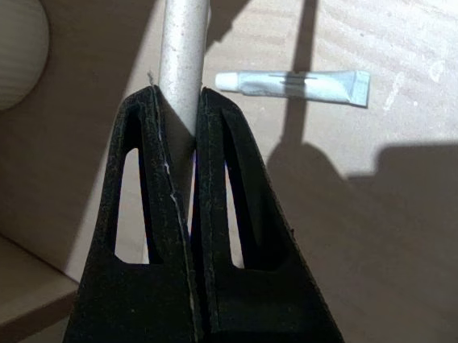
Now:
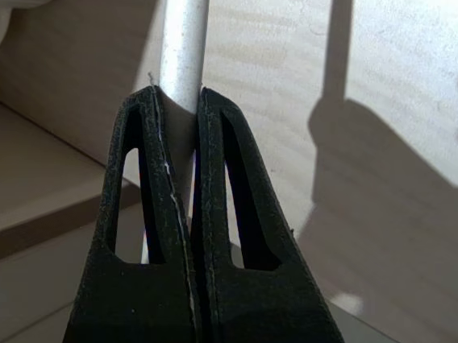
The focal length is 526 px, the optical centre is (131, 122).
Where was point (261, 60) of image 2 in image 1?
hidden
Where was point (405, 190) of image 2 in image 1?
[343, 299]
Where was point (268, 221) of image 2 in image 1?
on the gripper
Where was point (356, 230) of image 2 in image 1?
hidden
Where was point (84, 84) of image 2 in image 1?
[41, 189]
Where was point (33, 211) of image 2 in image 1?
out of view
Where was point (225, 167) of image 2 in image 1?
on the gripper
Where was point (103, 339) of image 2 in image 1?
on the gripper
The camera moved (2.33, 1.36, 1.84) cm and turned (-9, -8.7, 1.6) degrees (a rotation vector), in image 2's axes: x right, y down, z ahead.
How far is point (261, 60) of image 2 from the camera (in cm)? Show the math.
In image 1: hidden, so can't triangulate
Estimated depth ≈ 25.2 cm
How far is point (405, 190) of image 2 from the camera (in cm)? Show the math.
In image 1: (343, 299)
Lens distortion: small
Corrected for the turn = (343, 299) rotated by (9, 8.7, -1.6) degrees = (436, 213)
Parallax in x = 436 - 405 = 31 px
Pixels from centre = 436 - 131 = 305 px
Depth = (focal length × move right - pixels from centre × move ahead) / parallax = (526 × 2.33 - 305 × 1.84) / 31 = (1225.58 - 561.2) / 31 = 664.38 / 31 = 21.4 cm
